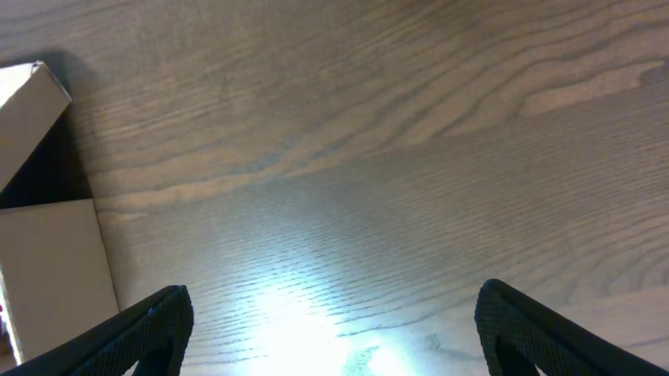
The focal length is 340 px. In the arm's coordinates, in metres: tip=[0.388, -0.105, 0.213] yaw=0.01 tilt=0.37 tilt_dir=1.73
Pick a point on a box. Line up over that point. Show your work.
Box: at (59, 298)
Spot straight below the gripper: (346, 209)
Offset right in the picture: about -0.239 m
Offset up in the picture: about -0.073 m
Picture right, in the arm's axes = (cos(yaw), sin(yaw)) = (cos(0.01), sin(0.01)) = (1.000, 0.010)
Picture up, in the arm's axes = (-sin(yaw), cos(yaw)) = (-0.010, 1.000)
Move = offset right * picture right + offset up * picture up = -0.239 * (1.000, 0.010) + (-0.073) * (-0.010, 1.000) = (-0.238, -0.075) m
Target = tip + move = (0.388, -0.105) + (-0.238, -0.075) = (0.150, -0.180) m
Length of the move = sqrt((-0.238)^2 + (-0.075)^2) = 0.250 m
Lined up before moving (within 0.02 m)? 0.250 >= 0.02, so no
